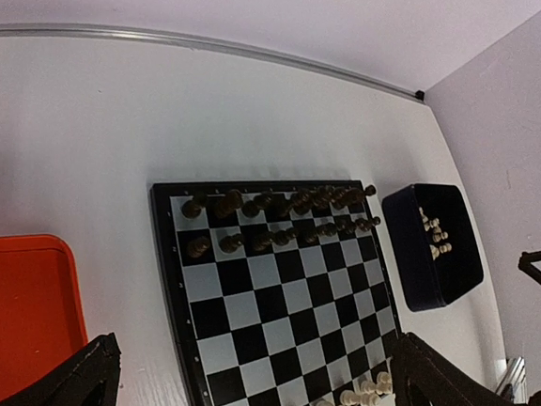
### Hey, which is nearer the camera, the surface at (533, 203) or the surface at (246, 203)?
surface at (246, 203)

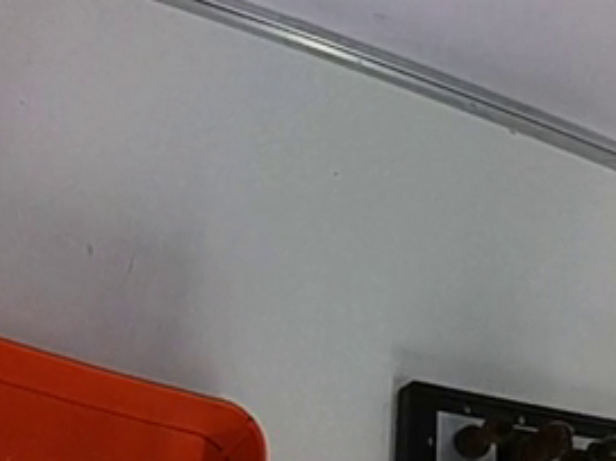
### Hey, which is nearer the camera, the surface at (471, 414) or the surface at (139, 35)?
surface at (471, 414)

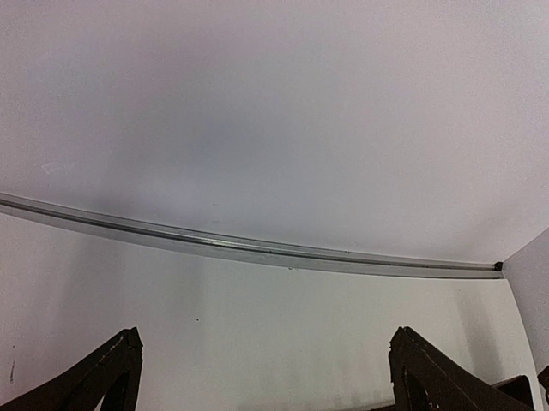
### Hey, which is nearer the camera, the surface at (379, 214) or the surface at (421, 280)?
surface at (379, 214)

